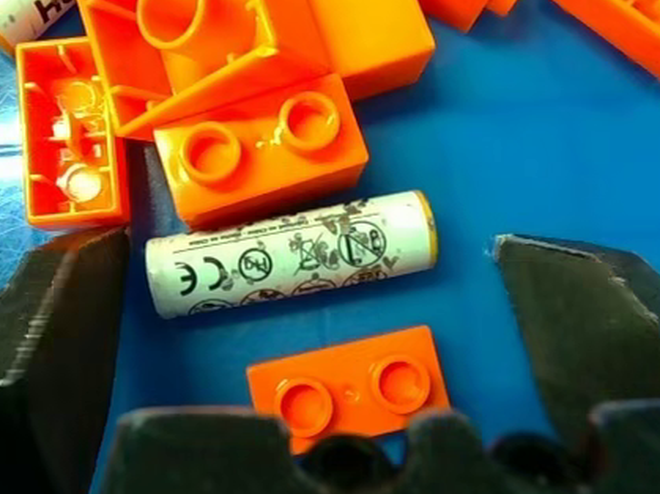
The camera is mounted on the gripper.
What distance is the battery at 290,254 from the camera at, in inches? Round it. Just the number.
4
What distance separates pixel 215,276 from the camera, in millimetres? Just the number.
94
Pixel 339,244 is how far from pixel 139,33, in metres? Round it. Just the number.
0.05
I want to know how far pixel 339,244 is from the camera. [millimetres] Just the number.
97
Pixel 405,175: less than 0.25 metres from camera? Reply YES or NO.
YES.
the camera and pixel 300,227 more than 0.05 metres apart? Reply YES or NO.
YES.
